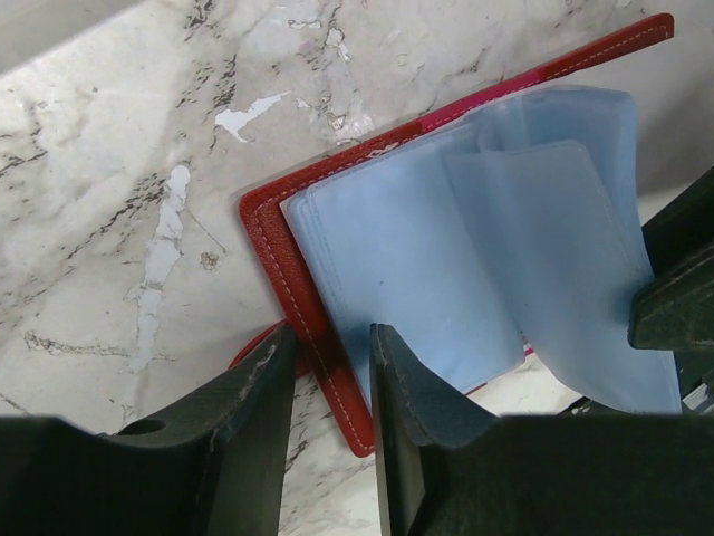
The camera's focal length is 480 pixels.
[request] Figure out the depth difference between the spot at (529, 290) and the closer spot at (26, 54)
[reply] 40 millimeters
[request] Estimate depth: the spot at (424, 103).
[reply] 144 millimeters
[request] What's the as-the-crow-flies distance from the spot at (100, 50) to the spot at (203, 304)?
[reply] 68 millimeters
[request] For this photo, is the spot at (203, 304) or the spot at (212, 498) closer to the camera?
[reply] The spot at (212, 498)
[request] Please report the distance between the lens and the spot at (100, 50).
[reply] 110 millimeters
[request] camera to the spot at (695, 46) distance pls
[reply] 175 millimeters
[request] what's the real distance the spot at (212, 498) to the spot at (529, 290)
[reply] 113 millimeters
